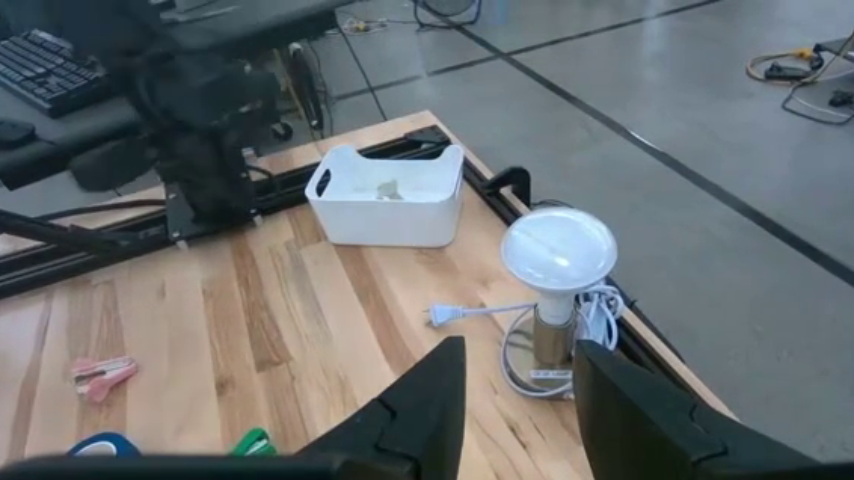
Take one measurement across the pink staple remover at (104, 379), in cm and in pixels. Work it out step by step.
True size ≈ 5.6 cm
Edge pixels: (74, 380), (126, 379)
Size in the image = sqrt((126 - 74)^2 + (380 - 379)^2) = 52 px
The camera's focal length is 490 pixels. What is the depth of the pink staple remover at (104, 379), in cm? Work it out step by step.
Distance from the camera = focal length * true size / size in the image = 490 * 5.6 / 52 = 52.8 cm
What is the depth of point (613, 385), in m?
0.08
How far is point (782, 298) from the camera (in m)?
1.70
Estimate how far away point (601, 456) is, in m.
0.09
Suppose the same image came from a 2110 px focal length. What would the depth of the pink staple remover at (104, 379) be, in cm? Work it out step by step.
Distance from the camera = focal length * true size / size in the image = 2110 * 5.6 / 52 = 227.2 cm
